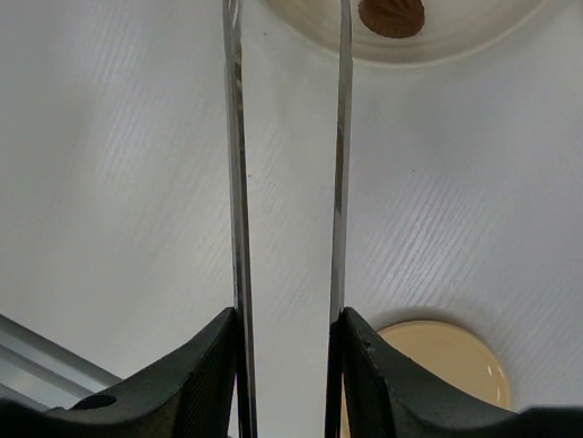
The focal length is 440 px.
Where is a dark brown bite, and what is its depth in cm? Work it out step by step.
Position in the image: (390, 9)
Endpoints: (359, 11), (424, 11)
Size in the image = 424 - 359 = 65 px
Real size ~ 3.5 cm
Depth = focal length * real size / size in the image = 440 * 3.5 / 65 = 23.7 cm
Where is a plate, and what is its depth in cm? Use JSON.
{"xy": [473, 12], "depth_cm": 24.0}
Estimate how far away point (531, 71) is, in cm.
25.1
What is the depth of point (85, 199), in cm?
28.7
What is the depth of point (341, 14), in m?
0.24
